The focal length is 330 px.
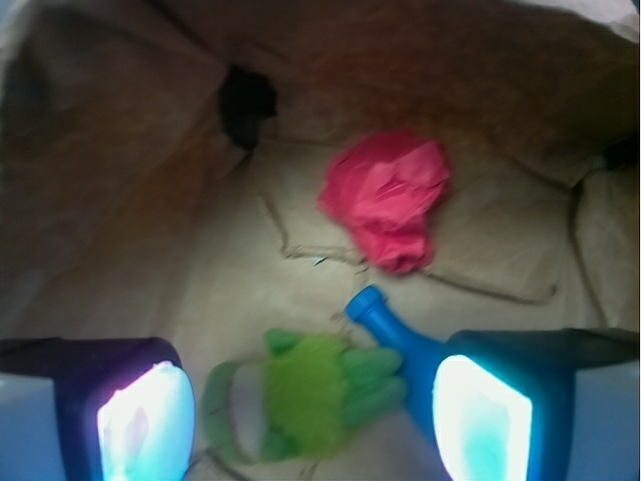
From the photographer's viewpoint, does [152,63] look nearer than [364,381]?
Yes

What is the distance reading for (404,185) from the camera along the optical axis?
110 mm

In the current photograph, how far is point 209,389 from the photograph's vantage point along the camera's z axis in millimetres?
118

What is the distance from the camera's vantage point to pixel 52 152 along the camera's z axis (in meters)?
0.082

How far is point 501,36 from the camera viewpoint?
0.296 ft

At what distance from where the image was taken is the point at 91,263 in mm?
121

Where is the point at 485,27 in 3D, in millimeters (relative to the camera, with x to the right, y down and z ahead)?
(52, -63, 89)

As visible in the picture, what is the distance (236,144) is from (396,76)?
0.266 feet

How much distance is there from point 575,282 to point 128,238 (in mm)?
186

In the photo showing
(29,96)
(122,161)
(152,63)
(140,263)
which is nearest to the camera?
(29,96)

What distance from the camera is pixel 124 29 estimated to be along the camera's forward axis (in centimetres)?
7.2

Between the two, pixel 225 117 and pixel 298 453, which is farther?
pixel 225 117

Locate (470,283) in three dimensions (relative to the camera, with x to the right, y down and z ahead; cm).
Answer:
(6.9, 1.6, 13.5)

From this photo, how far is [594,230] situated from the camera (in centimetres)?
12.5

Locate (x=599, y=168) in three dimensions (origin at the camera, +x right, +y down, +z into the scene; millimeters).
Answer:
(114, -30, 118)

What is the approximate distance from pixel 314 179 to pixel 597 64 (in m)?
0.111

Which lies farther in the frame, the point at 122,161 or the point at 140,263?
the point at 140,263

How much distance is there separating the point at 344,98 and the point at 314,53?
0.119 ft

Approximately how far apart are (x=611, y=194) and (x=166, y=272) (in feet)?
0.615

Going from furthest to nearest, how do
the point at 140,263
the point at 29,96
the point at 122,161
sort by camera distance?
the point at 140,263, the point at 122,161, the point at 29,96

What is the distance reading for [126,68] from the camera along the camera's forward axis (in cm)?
8.1

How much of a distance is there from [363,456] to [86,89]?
15.0 cm

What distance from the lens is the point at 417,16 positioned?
0.093 meters
